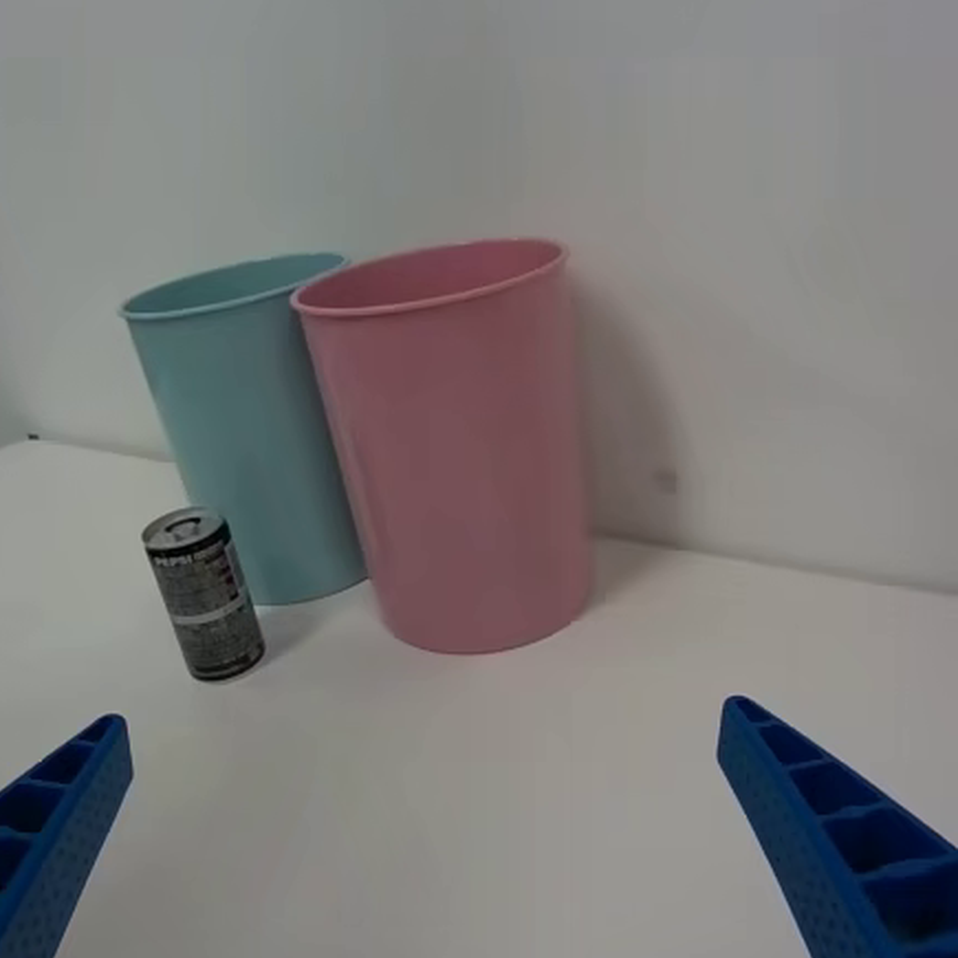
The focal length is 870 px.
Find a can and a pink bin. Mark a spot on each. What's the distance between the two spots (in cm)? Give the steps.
Can: pixel (203, 595), depth ≈ 52.7 cm
Pink bin: pixel (461, 437), depth ≈ 47.0 cm
Gap in the image plane ≈ 18.0 cm
Depth gap = 52.7 − 47.0 = 5.7 cm
Total distance = √(gap in the image plane² + depth gap²) = √(18.0² + 5.7²) = 18.9 cm
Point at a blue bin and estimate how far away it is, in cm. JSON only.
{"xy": [256, 423], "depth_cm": 56.8}
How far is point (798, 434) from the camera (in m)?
0.519
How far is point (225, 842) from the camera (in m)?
0.429
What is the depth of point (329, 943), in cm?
36.5
